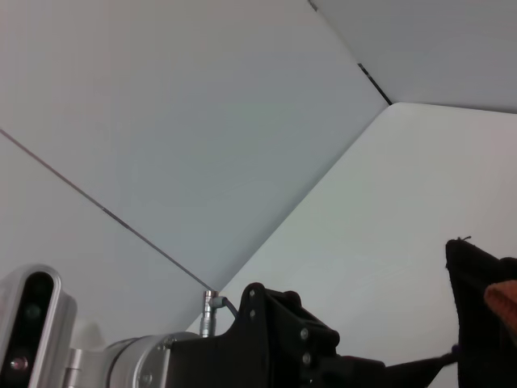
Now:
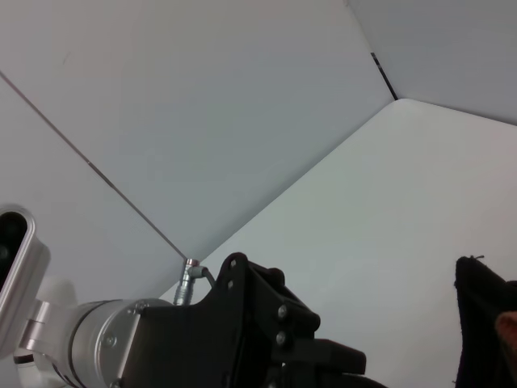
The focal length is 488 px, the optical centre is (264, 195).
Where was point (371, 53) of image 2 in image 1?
[358, 64]
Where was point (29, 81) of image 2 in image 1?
[34, 138]
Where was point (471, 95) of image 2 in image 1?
[461, 90]
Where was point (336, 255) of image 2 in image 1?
[349, 265]
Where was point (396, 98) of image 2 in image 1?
[390, 103]
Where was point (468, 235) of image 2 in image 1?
[474, 228]
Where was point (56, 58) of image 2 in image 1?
[58, 113]
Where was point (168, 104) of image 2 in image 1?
[169, 141]
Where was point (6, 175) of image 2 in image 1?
[23, 229]
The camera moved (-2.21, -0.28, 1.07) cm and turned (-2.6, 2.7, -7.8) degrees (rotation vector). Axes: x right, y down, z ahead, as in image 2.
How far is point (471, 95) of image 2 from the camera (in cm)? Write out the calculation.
Same point in image 1: (461, 90)
Lens distortion: small
Corrected for the turn = (461, 90) rotated by (2.6, -2.7, 7.8) degrees = (450, 95)
Parallax in x = 450 - 471 = -21 px
Pixels from centre = 450 - 264 = 186 px
Depth = (focal length * move right - pixels from centre * move ahead) / parallax = (488 * (-2.21) - 186 * 1.07) / (-21) = (-1078.48 - 199.02) / (-21) = -1277.5 / (-21) = 60.8 cm
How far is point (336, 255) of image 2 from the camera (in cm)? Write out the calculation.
Same point in image 1: (349, 265)
Lens distortion: small
Corrected for the turn = (349, 265) rotated by (2.6, -2.7, 7.8) degrees = (316, 251)
Parallax in x = 316 - 336 = -20 px
Pixels from centre = 316 - 264 = 52 px
Depth = (focal length * move right - pixels from centre * move ahead) / parallax = (488 * (-2.21) - 52 * 1.07) / (-20) = (-1078.48 - 55.64) / (-20) = -1134.12 / (-20) = 56.7 cm
